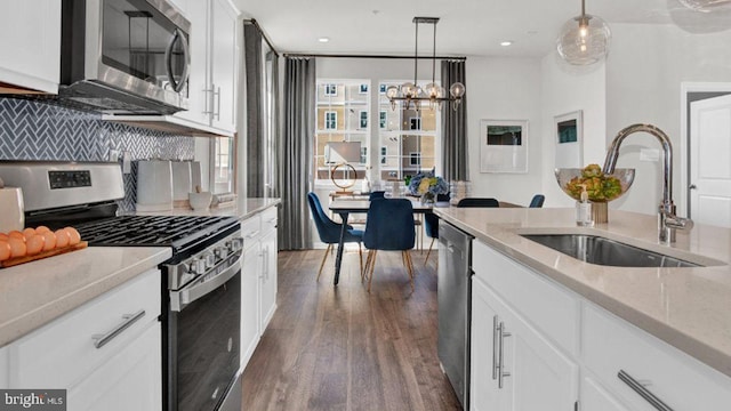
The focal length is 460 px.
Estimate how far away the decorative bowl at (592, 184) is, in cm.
189.5
